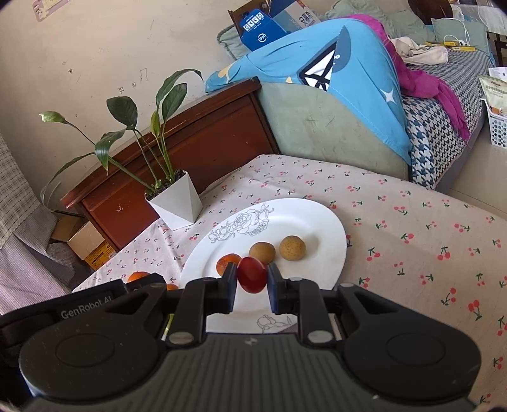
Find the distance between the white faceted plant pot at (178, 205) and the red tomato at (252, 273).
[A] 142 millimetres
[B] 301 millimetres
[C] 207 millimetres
[B]
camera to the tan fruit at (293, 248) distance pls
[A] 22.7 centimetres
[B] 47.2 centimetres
[A]
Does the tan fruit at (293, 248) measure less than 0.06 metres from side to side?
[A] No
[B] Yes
[B]
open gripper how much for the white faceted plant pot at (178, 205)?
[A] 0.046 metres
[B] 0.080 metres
[B]
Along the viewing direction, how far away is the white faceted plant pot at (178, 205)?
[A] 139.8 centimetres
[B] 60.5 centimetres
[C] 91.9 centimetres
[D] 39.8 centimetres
[D]
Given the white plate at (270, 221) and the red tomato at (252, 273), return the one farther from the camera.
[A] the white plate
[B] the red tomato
[A]
